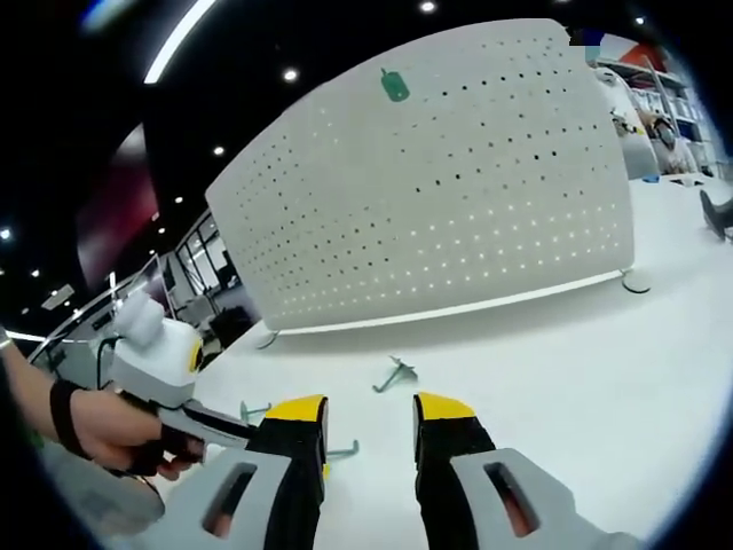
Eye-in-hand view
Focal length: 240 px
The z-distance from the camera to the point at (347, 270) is 37.0 cm.
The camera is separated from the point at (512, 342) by 22.6 cm.
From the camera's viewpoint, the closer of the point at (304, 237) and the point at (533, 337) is the point at (533, 337).
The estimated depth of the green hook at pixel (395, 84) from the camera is 22.1 cm.
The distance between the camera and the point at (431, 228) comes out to 29.4 cm.
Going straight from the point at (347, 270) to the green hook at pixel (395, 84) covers 27.7 cm.
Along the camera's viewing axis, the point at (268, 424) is 7.2 cm out.
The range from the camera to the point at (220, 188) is 39.9 cm.
